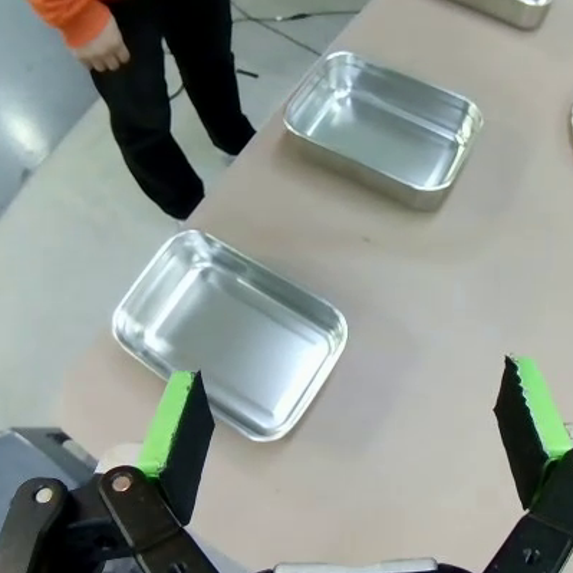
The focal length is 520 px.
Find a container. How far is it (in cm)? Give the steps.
Position in the image: (397, 132)
Endpoints: (301, 88), (462, 163)
Span in pixels = sqrt((462 - 301)**2 + (163 - 88)**2) = 178 px
True span ~ 18.8 cm
Depth = focal length * true span / span in pixels = 520 * 18.8 / 178 = 54.9 cm
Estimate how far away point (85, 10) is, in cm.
69.0
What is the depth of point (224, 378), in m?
0.452
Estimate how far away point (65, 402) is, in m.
0.447
